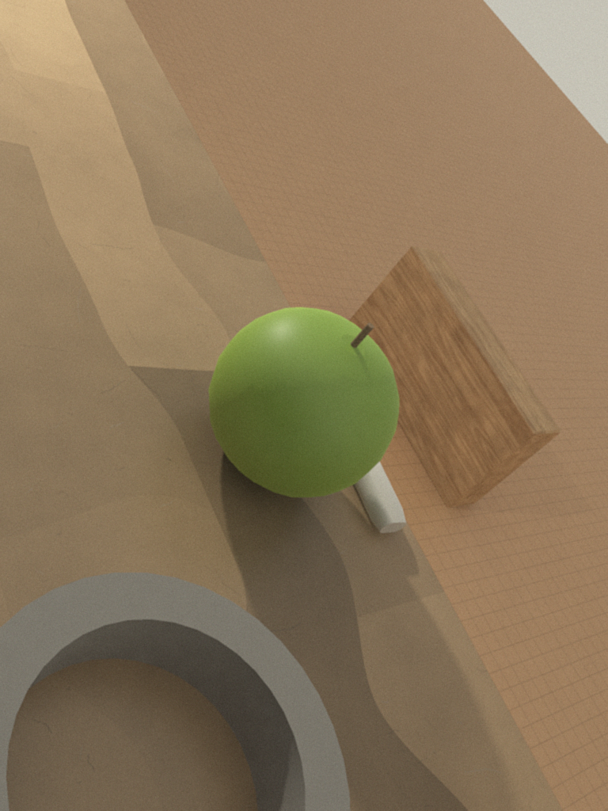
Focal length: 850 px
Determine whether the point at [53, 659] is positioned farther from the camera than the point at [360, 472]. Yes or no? no
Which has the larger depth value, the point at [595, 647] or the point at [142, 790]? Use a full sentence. Of the point at [595, 647] and the point at [142, 790], the more distant from the viewpoint is the point at [595, 647].
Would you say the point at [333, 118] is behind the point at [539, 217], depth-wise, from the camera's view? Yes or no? no
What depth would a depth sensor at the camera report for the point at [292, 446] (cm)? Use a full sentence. The distance between the camera and the point at [292, 446] comes out to 27.2 cm.
